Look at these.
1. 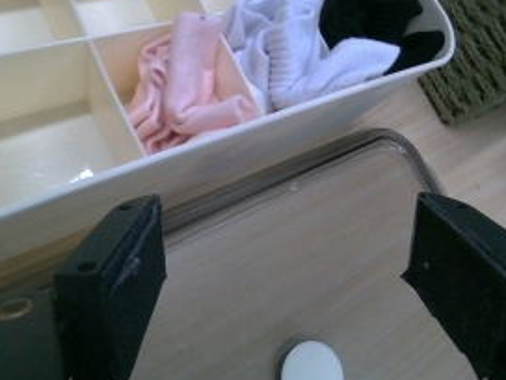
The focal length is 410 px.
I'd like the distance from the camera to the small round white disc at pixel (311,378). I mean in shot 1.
19.8 cm

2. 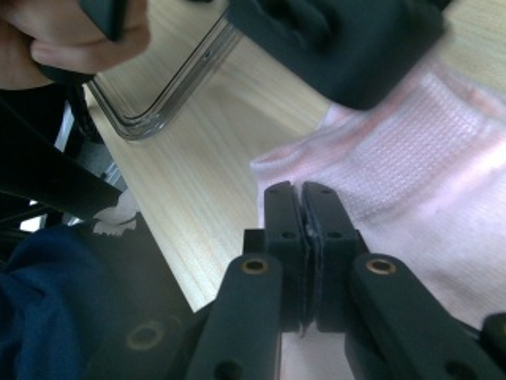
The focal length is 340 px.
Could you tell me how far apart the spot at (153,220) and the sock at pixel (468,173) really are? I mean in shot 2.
13.8 cm

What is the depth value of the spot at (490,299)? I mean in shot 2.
8.9 cm

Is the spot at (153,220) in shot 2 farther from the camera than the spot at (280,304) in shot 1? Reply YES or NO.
NO

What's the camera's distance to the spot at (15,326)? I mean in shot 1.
6.0 cm

